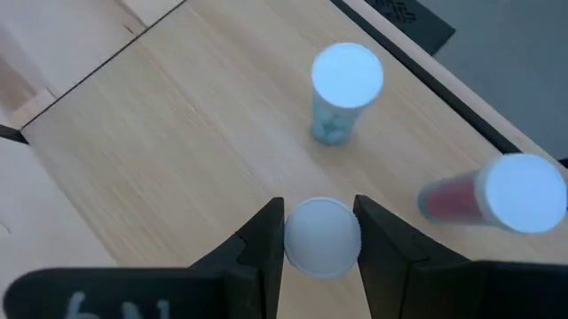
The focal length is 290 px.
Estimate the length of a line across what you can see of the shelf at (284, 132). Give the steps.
Actual size ≈ 27.5 cm
Edge pixels: (24, 134), (476, 131)
Apparent size = √((476 - 24)² + (134 - 131)²) = 452 px
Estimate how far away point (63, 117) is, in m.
0.17
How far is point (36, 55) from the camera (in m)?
0.21
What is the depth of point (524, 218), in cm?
8.4
